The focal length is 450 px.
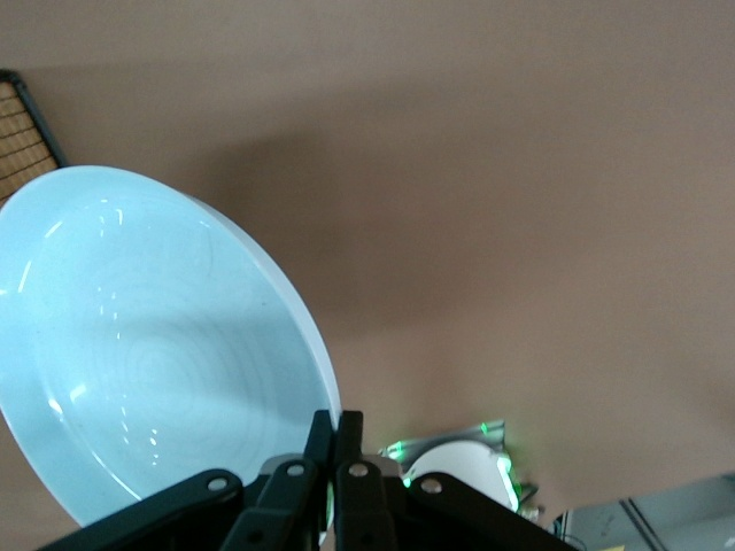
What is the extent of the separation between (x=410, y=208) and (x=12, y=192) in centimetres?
35.9

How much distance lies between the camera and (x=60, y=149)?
410 mm

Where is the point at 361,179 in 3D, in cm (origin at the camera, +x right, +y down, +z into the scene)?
(-1.0, -10.2, 46.2)

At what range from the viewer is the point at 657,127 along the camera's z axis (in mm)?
477

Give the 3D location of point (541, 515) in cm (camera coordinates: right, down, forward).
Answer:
(31.7, 44.3, 81.7)

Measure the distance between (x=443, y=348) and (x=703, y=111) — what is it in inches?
15.57

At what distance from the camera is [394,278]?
526 mm

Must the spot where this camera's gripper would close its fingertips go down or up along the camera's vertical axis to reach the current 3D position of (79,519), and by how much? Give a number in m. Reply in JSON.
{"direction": "down", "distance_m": 0.044}

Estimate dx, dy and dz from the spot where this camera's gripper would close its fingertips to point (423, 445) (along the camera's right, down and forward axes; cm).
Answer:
(9.1, 19.8, 51.3)

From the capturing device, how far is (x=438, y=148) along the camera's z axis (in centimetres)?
45.7

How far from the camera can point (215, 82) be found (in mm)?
401

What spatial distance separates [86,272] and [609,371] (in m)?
0.682

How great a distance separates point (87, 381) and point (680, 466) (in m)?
0.965

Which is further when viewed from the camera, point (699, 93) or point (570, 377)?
point (570, 377)

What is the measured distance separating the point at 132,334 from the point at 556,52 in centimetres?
44.1

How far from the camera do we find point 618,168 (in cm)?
49.5

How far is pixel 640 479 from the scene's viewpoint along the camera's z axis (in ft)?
2.640

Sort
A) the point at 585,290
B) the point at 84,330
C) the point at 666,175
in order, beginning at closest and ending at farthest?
the point at 84,330 < the point at 666,175 < the point at 585,290

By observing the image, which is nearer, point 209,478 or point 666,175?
point 209,478

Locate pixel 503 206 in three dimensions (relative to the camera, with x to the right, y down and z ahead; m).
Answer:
(0.150, -0.080, 0.499)

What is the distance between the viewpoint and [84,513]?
190 millimetres

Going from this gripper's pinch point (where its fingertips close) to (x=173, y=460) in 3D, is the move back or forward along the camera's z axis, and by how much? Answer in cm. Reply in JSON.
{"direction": "forward", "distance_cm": 3.3}

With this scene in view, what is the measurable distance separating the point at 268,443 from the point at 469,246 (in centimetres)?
38.8

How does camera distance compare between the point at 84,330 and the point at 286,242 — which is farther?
the point at 286,242

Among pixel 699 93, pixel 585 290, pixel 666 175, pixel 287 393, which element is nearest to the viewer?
pixel 287 393

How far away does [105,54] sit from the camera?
380 millimetres

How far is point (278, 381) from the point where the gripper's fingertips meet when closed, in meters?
0.032
